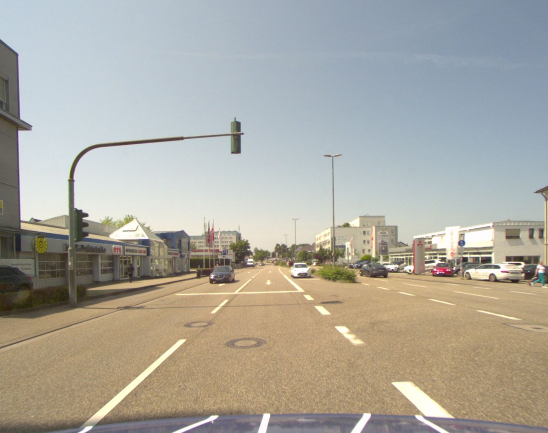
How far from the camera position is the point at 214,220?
143ft

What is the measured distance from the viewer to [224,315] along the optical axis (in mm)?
9110

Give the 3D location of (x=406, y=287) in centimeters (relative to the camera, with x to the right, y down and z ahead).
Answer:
(836, 452, 1848)

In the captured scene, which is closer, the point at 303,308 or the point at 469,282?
the point at 303,308

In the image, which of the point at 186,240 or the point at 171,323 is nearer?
the point at 171,323

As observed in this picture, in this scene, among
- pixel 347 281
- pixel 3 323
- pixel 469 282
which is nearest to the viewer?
pixel 3 323

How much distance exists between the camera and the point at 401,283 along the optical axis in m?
21.7

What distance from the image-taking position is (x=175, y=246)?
153 feet

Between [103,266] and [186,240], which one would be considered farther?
[186,240]

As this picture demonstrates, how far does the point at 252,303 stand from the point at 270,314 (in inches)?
102

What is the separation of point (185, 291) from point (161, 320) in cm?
940

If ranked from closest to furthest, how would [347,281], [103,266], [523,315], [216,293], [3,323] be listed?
[3,323] → [523,315] → [216,293] → [347,281] → [103,266]

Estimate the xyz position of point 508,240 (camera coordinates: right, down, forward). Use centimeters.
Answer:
(3161, 349, 4102)

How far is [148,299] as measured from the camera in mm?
13455

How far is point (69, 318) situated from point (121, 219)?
2731 inches

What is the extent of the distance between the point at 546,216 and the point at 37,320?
1780 inches

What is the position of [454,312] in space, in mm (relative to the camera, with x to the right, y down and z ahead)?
(5738, 3073, 9201)

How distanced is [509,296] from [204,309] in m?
14.6

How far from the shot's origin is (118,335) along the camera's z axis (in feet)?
21.8

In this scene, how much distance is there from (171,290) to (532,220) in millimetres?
47632

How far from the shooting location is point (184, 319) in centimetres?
860

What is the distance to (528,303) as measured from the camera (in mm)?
11937

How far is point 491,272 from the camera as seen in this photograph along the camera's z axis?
23.3 m
